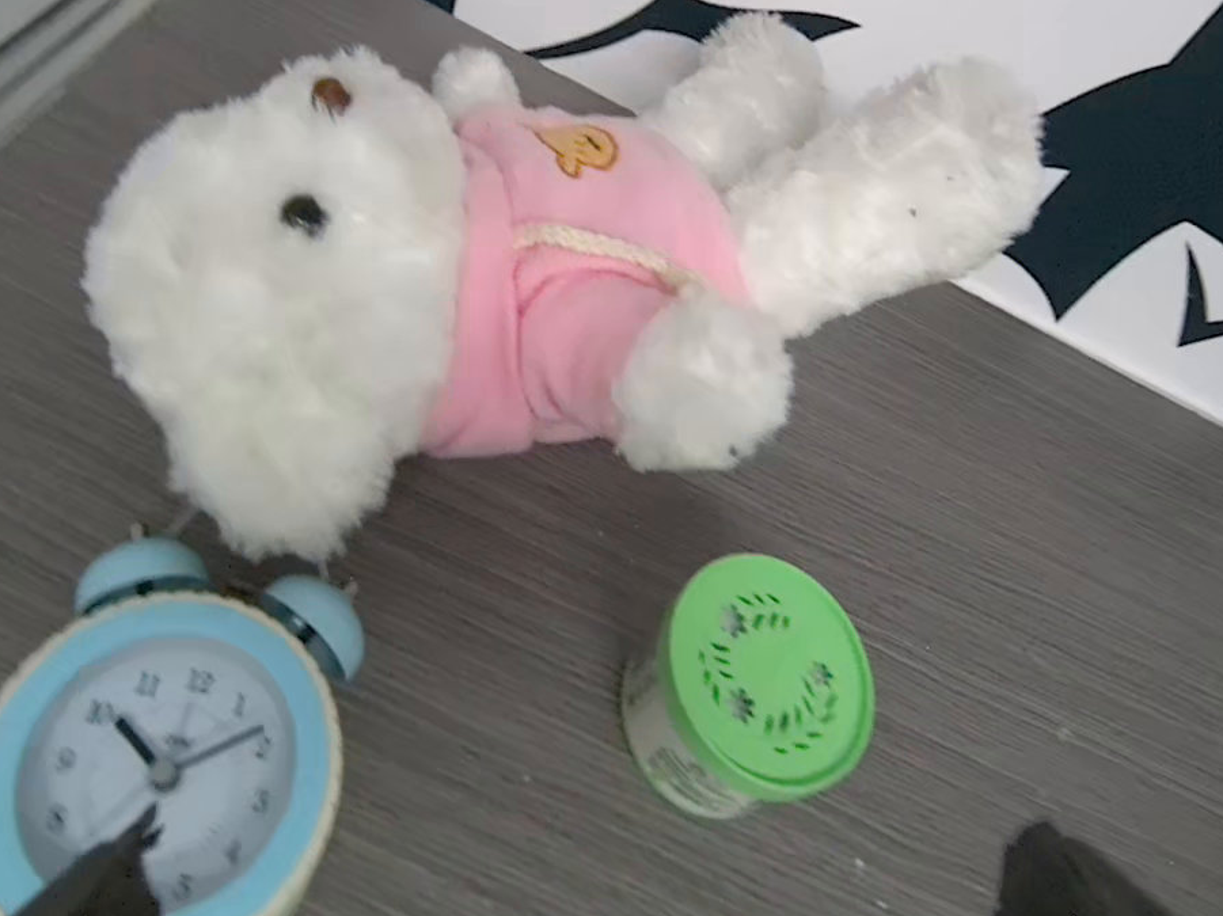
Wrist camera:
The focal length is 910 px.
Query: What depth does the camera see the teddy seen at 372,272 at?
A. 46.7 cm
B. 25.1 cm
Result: B
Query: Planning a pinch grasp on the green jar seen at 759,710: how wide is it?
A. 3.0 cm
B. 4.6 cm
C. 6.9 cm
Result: C
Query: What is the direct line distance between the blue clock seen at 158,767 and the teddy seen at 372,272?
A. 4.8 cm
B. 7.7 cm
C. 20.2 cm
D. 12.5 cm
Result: D
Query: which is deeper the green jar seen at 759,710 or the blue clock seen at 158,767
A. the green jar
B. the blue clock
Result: A
